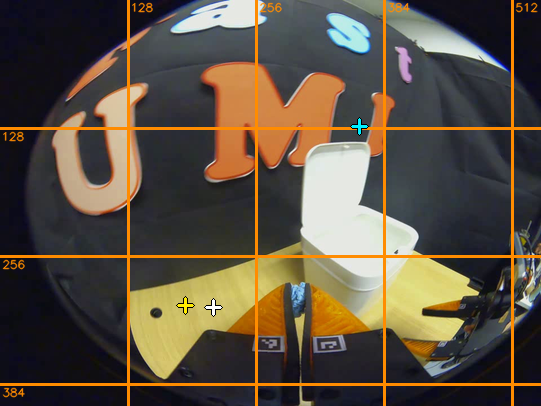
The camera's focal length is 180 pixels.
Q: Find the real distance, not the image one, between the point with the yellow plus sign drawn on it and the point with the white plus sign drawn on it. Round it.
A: about 0.11 meters
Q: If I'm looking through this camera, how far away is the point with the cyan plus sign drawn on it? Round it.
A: about 0.51 meters
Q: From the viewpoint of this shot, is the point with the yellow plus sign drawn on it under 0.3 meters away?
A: no
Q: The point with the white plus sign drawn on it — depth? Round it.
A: about 0.47 meters
